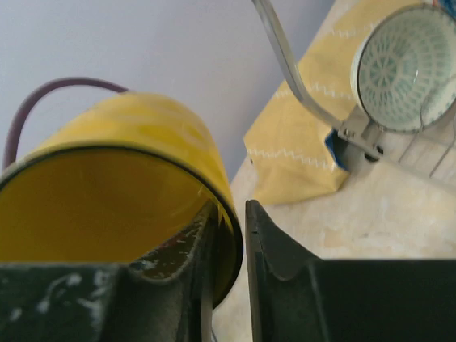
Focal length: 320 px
If you ran np.flipud on the photo, which side would the yellow mug appear on, right or left?

left

Should a planner that only sees the left half of the picture be able to grasp the blue patterned bowl @ (405, 64)?

no

Which way should a virtual pan shift the view, left or right, so that the yellow mug drifts toward the edge?

right

If the camera turned toward the blue patterned bowl @ (405, 64) and badly overshot, from which edge of the view would the blue patterned bowl @ (405, 64) leave, right or left?

left

